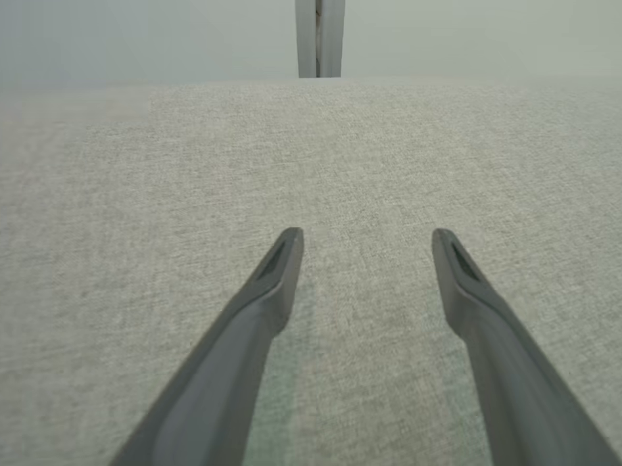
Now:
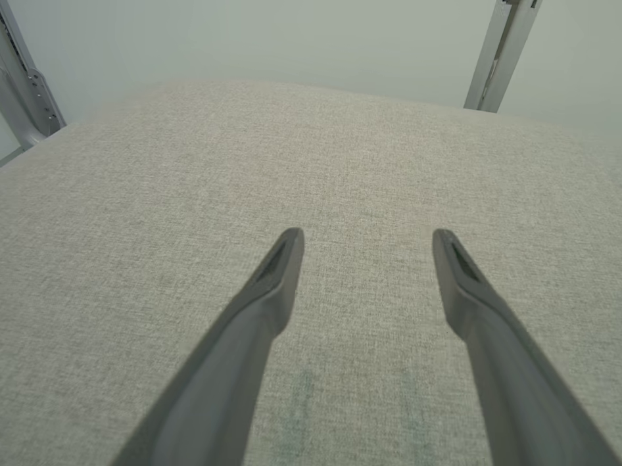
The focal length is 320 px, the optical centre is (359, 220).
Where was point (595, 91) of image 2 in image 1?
[439, 28]
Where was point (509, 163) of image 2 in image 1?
[306, 176]
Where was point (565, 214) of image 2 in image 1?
[407, 266]
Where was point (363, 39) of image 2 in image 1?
[123, 11]
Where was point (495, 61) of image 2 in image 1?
[316, 11]
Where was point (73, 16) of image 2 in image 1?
out of view
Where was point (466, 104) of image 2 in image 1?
[300, 73]
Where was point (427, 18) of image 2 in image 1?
out of view
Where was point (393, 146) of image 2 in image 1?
[68, 205]
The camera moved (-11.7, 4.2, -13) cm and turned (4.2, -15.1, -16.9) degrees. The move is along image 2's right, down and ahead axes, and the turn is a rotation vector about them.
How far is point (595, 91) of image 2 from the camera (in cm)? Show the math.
Same point in image 1: (439, 28)
Lens distortion: small
Without the rotation = (439, 28) rotated by (-4.2, 15.1, 16.9) degrees = (588, 83)
Parallax in y = 83 − 91 = -8 px, too small to triangulate
Depth by eye ≈ 65.9 cm
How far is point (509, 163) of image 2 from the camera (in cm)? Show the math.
Same point in image 1: (306, 176)
Lens distortion: small
Without the rotation = (306, 176) rotated by (-4.2, 15.1, 16.9) degrees = (401, 199)
Parallax in x = 401 − 509 = -108 px
Pixels from centre = 401 − 359 = 42 px
Depth = (focal length × move right − pixels from centre × move ahead) ÷ parallax = (320 × (-11.7) − 42 × (-13)) ÷ (-108) = (-3744 − (-546)) ÷ (-108) = -3198 ÷ (-108) = 29.6 cm
